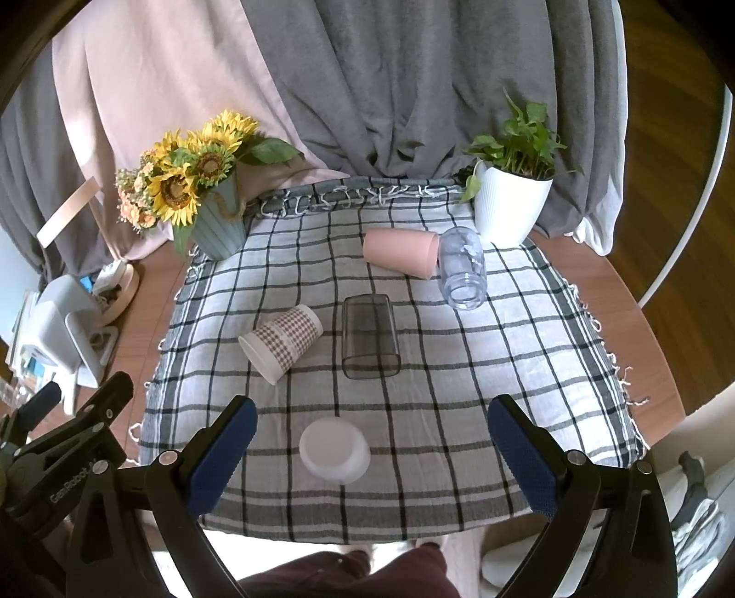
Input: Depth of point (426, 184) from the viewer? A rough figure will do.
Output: approximately 563 millimeters
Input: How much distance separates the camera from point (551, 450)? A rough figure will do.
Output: approximately 65 millimeters
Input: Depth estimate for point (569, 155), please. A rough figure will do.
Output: approximately 368 millimeters
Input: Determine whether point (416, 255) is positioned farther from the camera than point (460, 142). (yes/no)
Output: no
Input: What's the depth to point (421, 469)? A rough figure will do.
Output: approximately 273 millimeters
